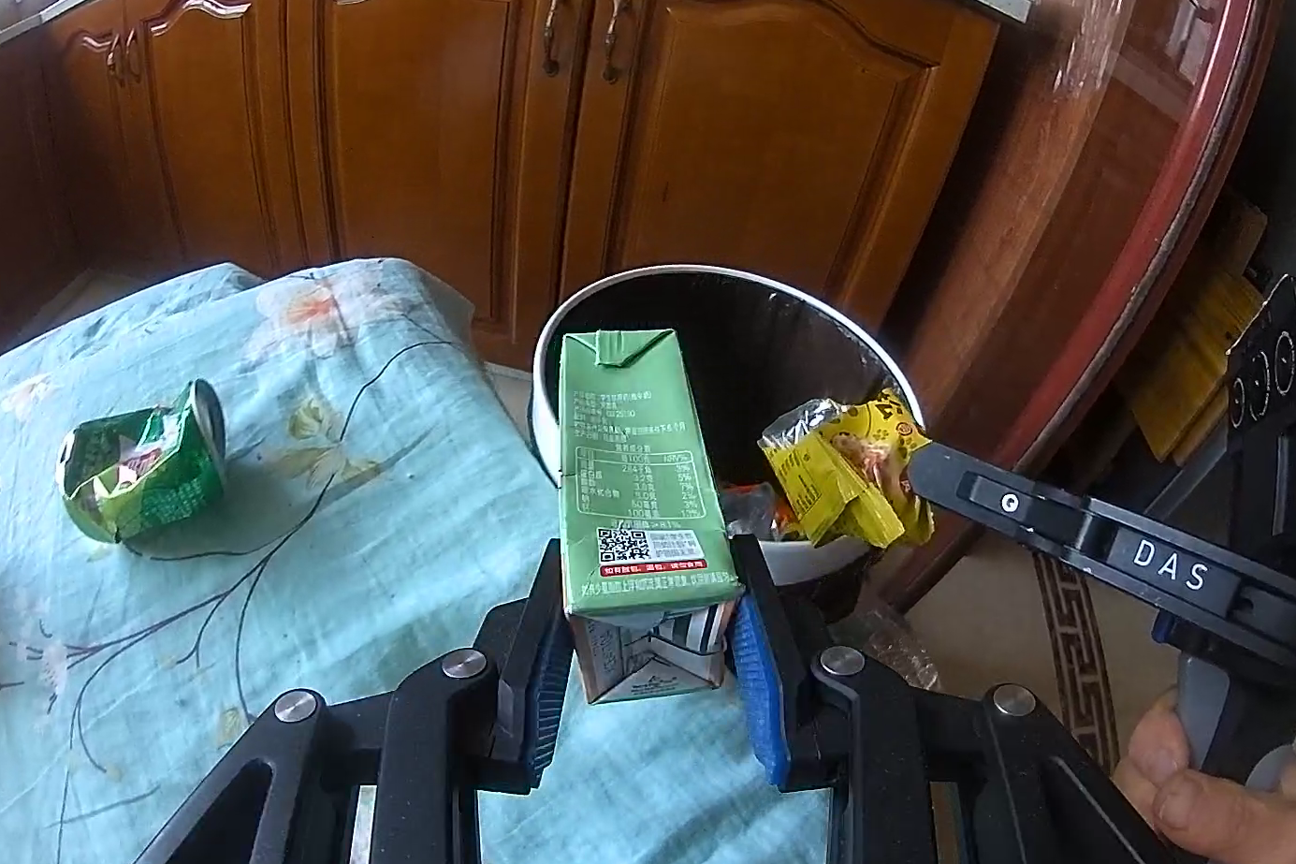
Operator: Can you tell me whether the green milk carton near (636, 478) or the teal floral tablecloth near (318, 516) is closer to the camera? Reply in plain English.
Robot: The green milk carton is the nearer one.
Operator: How wide does the hand have to open to take the green milk carton near (636, 478) (m)? Reply in plain English.
Robot: About 0.031 m, judging by the image.
Operator: Please tell me the depth of the white bin near (842, 563) as seen from the camera. [m] Reply in plain English.
Robot: Somewhere near 0.230 m.
Operator: Judging from the image, how far is the white bin near (842, 563) from the teal floral tablecloth near (318, 516) (m)? Reply in plain English.
Robot: Roughly 0.219 m.
